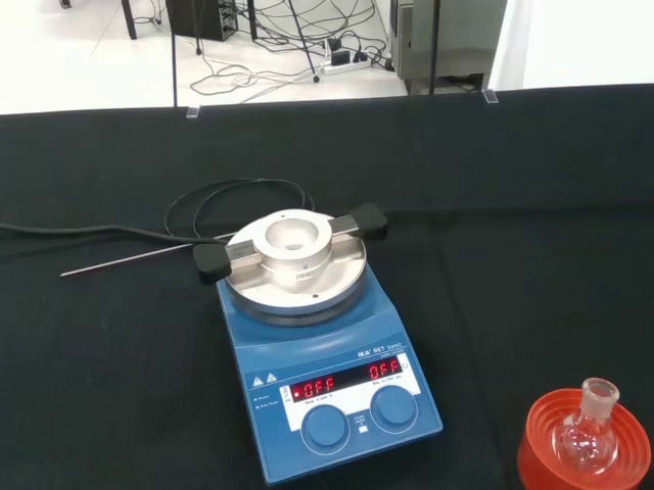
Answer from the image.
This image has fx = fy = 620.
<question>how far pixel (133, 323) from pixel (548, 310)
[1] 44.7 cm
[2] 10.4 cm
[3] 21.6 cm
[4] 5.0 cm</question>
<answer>[1] 44.7 cm</answer>
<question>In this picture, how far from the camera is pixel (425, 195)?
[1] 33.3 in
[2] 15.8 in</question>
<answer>[1] 33.3 in</answer>
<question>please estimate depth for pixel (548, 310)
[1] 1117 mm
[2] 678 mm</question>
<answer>[2] 678 mm</answer>
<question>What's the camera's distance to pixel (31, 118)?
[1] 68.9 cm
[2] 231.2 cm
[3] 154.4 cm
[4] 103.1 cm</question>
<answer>[4] 103.1 cm</answer>
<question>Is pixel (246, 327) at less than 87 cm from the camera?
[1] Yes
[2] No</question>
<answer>[1] Yes</answer>
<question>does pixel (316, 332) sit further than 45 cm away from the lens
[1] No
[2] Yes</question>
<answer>[2] Yes</answer>
